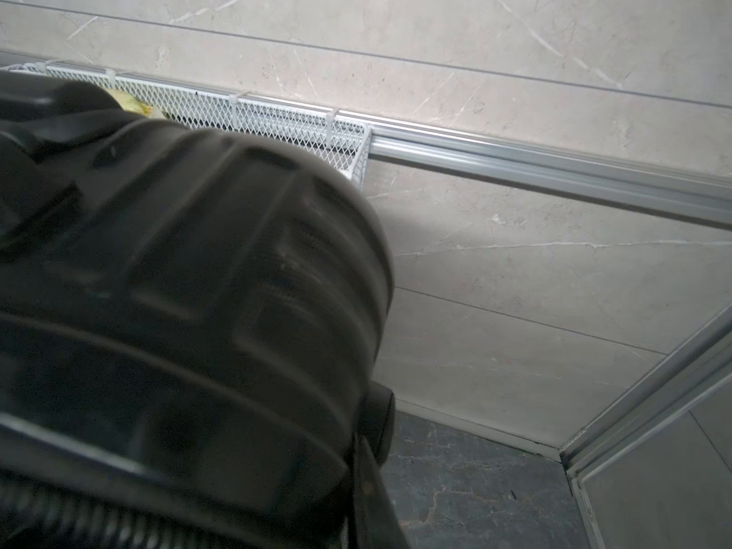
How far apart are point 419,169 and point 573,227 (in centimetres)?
17.8

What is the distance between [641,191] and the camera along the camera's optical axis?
12.87 inches

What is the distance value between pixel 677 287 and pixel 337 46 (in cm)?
44.2

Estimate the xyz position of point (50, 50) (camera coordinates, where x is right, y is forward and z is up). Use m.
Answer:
(-0.375, 0.328, 0.249)

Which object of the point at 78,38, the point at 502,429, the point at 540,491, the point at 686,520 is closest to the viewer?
the point at 78,38

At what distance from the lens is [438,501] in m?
0.462

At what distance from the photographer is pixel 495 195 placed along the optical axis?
14.03 inches

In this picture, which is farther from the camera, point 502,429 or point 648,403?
point 502,429

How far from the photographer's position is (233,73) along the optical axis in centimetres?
31.7

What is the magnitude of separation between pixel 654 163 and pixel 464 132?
0.178m

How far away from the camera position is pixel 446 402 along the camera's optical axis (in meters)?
0.556

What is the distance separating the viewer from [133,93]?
0.307m

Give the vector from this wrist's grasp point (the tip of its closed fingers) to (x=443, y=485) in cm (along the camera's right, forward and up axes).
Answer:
(12.3, 38.4, -24.7)

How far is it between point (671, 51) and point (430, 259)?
262 millimetres

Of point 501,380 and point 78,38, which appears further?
point 501,380

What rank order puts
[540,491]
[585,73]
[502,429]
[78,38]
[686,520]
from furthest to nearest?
1. [502,429]
2. [540,491]
3. [686,520]
4. [78,38]
5. [585,73]

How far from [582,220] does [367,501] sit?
1.261 ft

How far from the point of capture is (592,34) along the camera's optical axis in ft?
0.900

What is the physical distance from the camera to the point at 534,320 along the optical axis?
1.448 feet

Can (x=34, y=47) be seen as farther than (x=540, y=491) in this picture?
No

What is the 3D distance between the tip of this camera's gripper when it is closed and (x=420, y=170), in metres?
0.311

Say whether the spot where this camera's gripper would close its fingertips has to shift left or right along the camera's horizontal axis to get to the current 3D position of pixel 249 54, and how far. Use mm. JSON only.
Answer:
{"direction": "left", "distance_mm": 111}

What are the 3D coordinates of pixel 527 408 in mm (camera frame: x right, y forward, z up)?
(261, 533, -205)

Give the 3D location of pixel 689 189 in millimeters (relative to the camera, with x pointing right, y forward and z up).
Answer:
(302, 323, 75)

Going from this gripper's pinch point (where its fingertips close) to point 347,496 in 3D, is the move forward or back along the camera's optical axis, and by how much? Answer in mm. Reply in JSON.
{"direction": "back", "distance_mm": 22}

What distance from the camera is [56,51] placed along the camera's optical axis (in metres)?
0.328

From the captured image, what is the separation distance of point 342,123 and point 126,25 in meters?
0.255
